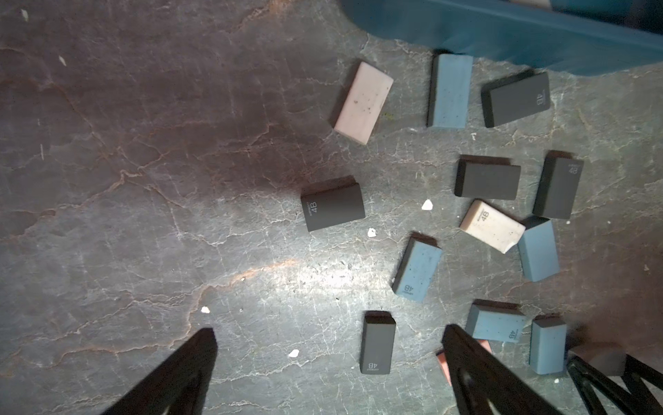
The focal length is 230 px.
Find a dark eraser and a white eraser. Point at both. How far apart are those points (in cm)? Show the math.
Dark eraser: pixel (335, 206), depth ≈ 16.9 cm
White eraser: pixel (371, 84), depth ≈ 15.6 cm
Difference across the image ≈ 8.1 cm
Depth difference = 16.9 - 15.6 = 1.3 cm
Distance = √(difference across the image² + depth difference²) = √(8.1² + 1.3²) = 8.2 cm
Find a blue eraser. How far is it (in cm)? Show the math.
Location: (452, 66)
Edge pixels: (431, 89), (468, 93)
Size in the image = √((468 - 431)² + (93 - 89)²) = 37 px
Actual size ≈ 2.7 cm
Depth = focal length × actual size / size in the image = 230 × 2.7 / 37 = 16.8 cm
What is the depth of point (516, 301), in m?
0.206
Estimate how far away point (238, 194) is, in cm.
17.1
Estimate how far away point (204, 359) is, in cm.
8.7
